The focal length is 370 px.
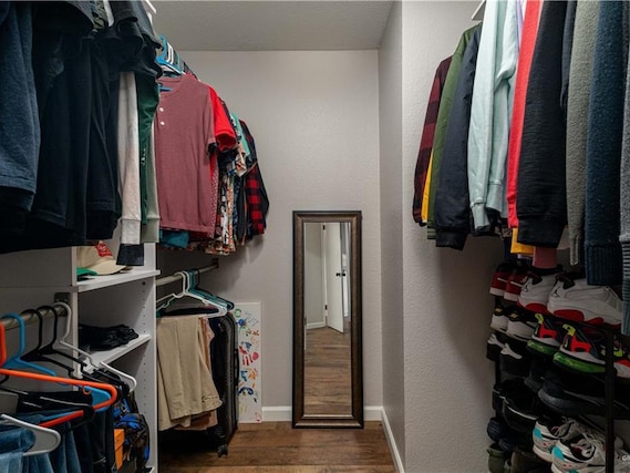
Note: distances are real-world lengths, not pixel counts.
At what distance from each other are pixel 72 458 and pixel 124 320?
0.80 m

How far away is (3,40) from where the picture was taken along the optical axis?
60cm

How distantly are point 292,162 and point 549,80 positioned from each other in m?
1.82

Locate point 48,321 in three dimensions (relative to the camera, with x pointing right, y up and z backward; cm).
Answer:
(-69, -22, -99)

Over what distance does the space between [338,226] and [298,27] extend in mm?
1214

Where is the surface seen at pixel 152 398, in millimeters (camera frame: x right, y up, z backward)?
(-626, -624, -1463)

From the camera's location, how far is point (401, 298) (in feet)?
5.65

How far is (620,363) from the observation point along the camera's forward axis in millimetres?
996

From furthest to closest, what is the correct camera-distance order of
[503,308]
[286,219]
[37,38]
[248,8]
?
1. [286,219]
2. [248,8]
3. [503,308]
4. [37,38]

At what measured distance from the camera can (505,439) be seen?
146 cm

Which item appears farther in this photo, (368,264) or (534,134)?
(368,264)

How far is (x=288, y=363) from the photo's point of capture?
2428 millimetres

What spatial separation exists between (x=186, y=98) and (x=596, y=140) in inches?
58.0

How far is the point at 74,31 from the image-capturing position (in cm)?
69

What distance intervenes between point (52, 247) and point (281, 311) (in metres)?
1.69

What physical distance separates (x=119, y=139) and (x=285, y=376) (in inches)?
74.3

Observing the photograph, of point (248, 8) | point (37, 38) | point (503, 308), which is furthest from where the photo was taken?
point (248, 8)

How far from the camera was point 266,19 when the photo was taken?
84.2 inches

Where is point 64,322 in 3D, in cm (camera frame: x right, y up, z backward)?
(-66, -23, -101)

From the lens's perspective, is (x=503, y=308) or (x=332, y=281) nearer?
(x=503, y=308)

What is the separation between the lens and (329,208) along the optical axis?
7.98 ft

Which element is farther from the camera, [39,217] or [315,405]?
[315,405]

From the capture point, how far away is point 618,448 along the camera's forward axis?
109 centimetres
